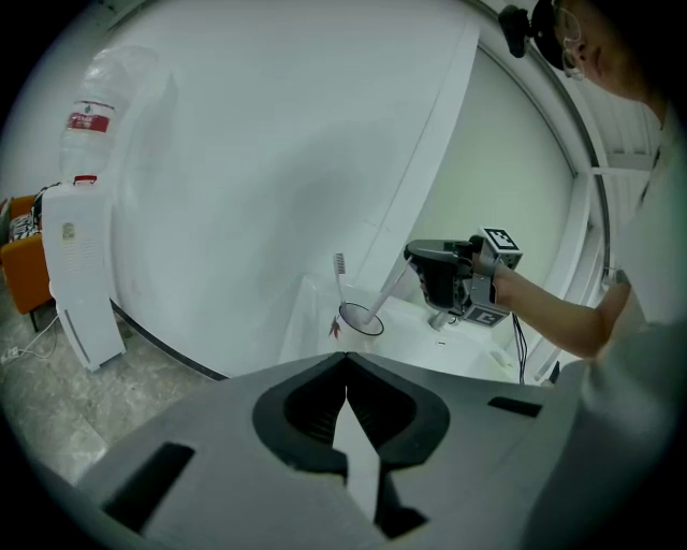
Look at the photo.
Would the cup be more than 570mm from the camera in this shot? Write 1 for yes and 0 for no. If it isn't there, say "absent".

0

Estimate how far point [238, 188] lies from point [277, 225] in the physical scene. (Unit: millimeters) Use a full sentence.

Measured point to point, point [277, 225] and point [238, 188] are 166mm apart.

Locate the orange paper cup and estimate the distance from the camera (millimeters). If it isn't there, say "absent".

absent

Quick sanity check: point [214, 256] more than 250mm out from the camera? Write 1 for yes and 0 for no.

1

